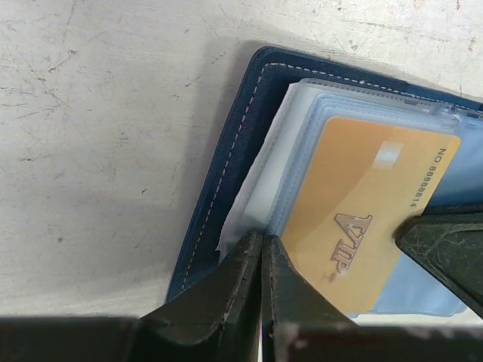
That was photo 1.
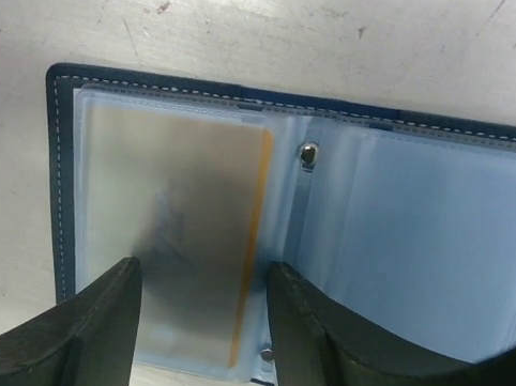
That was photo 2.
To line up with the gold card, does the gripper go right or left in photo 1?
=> Right
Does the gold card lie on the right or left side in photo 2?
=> Left
